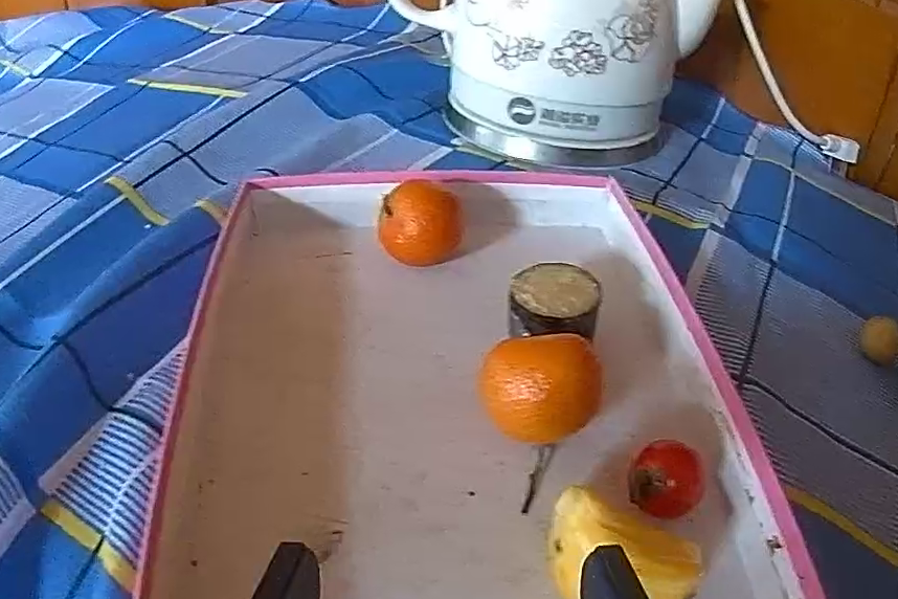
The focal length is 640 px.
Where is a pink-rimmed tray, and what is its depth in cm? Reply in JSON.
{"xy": [171, 456], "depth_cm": 18.2}
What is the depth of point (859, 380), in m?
0.265
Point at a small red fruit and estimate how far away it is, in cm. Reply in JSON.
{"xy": [668, 479], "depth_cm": 19.1}
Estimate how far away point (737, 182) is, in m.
0.388
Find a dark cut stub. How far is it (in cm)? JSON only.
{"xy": [555, 301], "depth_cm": 23.9}
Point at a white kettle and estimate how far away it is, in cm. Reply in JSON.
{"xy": [563, 26], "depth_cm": 31.7}
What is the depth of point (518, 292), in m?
0.243
